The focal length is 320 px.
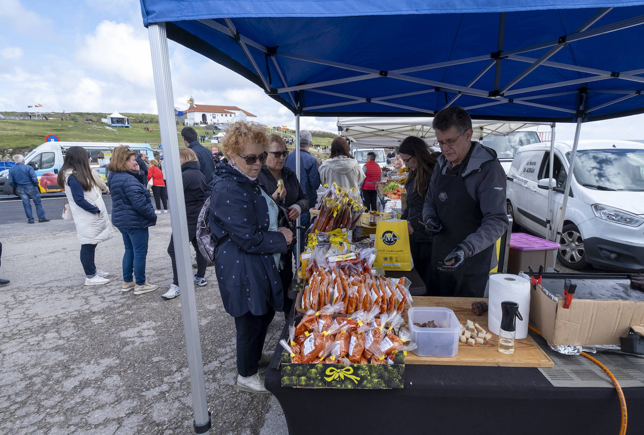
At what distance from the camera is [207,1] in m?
1.18

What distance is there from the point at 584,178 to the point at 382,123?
452cm

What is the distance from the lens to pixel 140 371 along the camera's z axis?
274 cm

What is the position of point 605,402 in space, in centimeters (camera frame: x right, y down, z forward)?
(109, 71, 125)

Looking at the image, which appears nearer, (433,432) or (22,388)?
(433,432)

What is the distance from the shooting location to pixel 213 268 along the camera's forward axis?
5.52 metres

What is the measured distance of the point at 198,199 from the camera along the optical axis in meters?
3.88

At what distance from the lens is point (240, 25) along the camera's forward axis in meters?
1.98

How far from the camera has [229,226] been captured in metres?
1.87

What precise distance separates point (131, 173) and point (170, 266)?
2.06 metres

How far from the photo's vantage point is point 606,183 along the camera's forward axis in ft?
15.7

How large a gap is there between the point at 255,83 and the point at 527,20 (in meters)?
2.06

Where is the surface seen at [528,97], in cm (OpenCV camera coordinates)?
(213, -124, 335)

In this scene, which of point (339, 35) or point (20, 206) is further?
point (20, 206)

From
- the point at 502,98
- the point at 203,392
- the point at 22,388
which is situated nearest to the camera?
the point at 203,392

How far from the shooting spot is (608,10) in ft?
5.23

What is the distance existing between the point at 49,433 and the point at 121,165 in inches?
103

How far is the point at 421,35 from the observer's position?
2.33 m

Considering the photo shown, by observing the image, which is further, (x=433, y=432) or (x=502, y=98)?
(x=502, y=98)

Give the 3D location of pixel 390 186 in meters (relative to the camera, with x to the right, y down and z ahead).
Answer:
(1.59, -0.72, 7.53)

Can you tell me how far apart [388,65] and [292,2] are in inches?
75.1

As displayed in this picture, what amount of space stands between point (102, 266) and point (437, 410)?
228 inches

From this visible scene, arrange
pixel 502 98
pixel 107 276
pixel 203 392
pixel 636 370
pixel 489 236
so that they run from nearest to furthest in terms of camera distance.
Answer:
pixel 636 370 < pixel 203 392 < pixel 489 236 < pixel 502 98 < pixel 107 276
